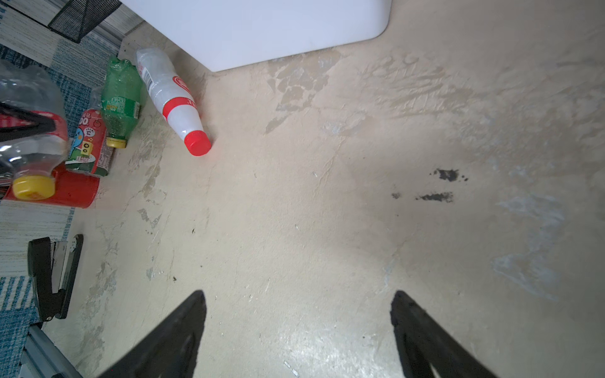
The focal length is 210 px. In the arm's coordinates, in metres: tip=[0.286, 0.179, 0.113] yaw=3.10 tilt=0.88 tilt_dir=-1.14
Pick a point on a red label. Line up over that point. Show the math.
Red label: pixel (177, 79)
Spot straight below the gripper: (356, 285)
Gap right in the picture ≈ -0.241 m
Gap up in the picture ≈ 0.259 m
Picture right, in the arm's axes = (cos(yaw), sin(yaw)) = (cos(3.10), sin(3.10)) = (-0.999, 0.042)
Picture up, in the arm's axes = (-sin(yaw), cos(yaw)) = (-0.042, -0.999)
Move = gap right · picture right + gap up · picture up = -0.241 · (-0.999, 0.042) + 0.259 · (-0.042, -0.999) = (0.230, -0.269) m
Goal = tip + move = (0.286, 0.179) + (0.230, -0.269) = (0.516, -0.090) m
Length of the move = √(0.230² + (-0.269)²) = 0.354 m
Lined up before the move (within 0.02 m)? 0.354 ≥ 0.02, so no
